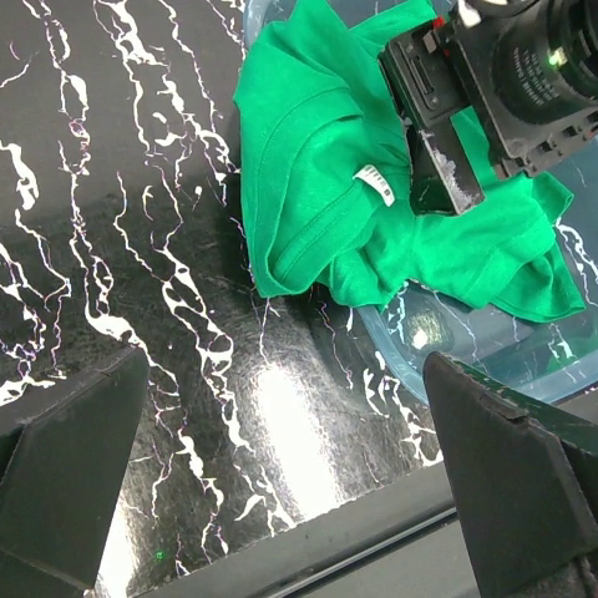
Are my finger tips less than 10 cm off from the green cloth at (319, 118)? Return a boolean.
false
